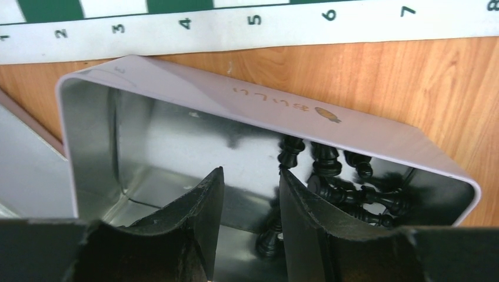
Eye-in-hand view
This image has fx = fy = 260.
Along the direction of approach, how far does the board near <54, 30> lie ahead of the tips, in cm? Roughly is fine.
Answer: 6 cm from the fingertips.
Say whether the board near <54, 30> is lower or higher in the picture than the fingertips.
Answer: The board near <54, 30> is higher in the picture.
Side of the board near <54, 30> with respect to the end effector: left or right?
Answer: That's left.
